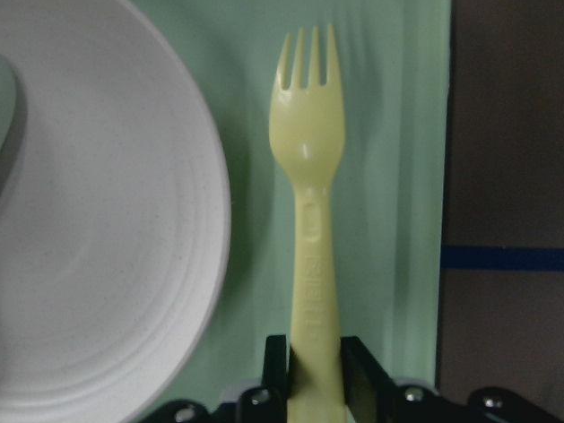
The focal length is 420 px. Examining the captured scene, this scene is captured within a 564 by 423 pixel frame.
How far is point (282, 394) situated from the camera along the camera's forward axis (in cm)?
11.9

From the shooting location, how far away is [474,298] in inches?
7.13

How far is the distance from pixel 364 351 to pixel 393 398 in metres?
0.03

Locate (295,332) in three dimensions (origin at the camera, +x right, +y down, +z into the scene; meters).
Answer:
(0.005, 0.044, 0.151)

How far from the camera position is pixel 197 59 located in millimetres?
178

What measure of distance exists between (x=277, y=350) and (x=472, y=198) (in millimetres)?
105

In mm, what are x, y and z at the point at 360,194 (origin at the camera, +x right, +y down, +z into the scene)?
(33, -7, 179)

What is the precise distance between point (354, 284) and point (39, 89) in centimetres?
15.9

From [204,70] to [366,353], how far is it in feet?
0.43

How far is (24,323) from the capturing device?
18.5cm

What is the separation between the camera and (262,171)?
180mm

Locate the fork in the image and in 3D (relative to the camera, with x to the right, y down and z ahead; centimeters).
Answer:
[310, 176], at (1.1, -1.4, 16.6)

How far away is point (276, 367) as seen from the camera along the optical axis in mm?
133

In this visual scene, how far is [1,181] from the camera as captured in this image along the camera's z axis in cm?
18.0

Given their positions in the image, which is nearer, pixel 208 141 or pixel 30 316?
pixel 208 141

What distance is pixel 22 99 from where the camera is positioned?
0.18 metres
